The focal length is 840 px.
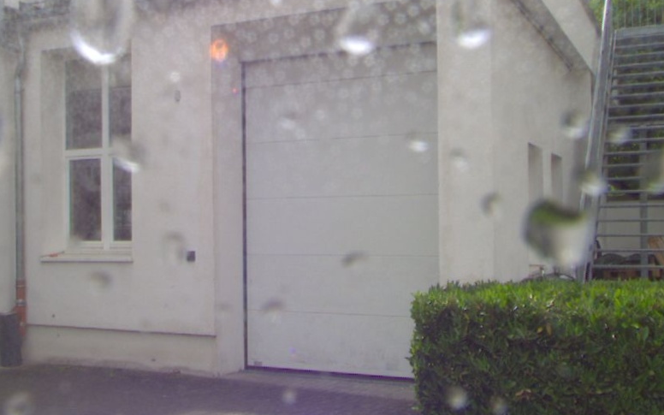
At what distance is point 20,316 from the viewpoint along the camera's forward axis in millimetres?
9719

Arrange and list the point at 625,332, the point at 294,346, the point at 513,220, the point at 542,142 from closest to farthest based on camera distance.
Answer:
the point at 625,332, the point at 513,220, the point at 294,346, the point at 542,142

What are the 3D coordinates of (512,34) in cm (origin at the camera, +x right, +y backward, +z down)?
(180, -867, -167)

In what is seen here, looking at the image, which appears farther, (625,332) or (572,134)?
(572,134)

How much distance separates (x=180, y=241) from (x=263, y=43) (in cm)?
232

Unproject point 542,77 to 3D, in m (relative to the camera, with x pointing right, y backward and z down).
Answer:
(2.49, -10.34, -1.50)

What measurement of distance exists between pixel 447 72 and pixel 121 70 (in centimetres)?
427

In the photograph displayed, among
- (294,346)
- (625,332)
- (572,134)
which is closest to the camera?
(625,332)

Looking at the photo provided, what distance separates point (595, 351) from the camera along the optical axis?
548 centimetres

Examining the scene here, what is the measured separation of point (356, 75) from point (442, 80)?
53.6 inches

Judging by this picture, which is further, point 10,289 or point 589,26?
point 589,26

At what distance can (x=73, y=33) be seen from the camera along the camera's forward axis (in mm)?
9657

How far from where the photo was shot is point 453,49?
26.1 ft

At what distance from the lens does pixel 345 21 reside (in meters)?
8.88

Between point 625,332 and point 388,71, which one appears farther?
point 388,71

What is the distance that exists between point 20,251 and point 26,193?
0.67 m

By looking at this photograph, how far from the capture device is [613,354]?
5.48 m

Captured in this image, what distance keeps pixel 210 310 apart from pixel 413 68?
10.7ft

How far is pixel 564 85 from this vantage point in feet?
39.9

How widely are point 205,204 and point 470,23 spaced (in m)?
3.23

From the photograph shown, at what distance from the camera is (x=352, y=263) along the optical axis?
909 centimetres

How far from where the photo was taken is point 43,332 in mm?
9847

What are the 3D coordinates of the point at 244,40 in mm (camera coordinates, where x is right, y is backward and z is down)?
(-1011, -9466, -1814)
